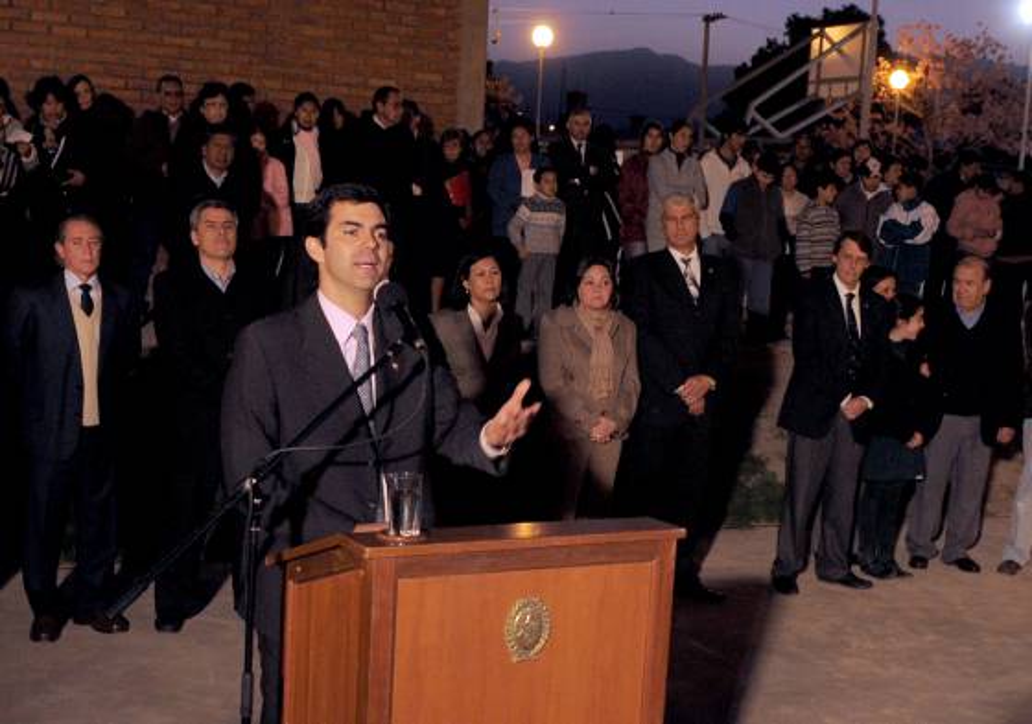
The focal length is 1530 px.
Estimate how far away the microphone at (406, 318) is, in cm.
397.1
